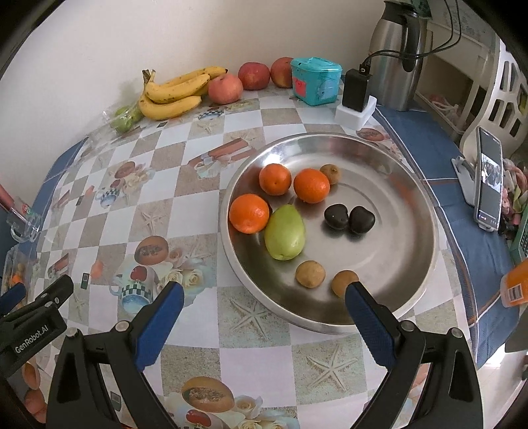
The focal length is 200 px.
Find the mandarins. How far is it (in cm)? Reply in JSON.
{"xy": [249, 213], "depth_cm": 17.9}
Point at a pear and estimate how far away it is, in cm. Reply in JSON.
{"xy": [284, 232], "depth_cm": 17.7}
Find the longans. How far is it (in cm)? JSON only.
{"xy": [310, 274], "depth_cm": 17.1}
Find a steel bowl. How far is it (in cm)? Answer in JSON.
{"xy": [330, 231], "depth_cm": 21.1}
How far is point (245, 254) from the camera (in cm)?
18.8
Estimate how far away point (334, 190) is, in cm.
23.6
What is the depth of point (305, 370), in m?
0.147
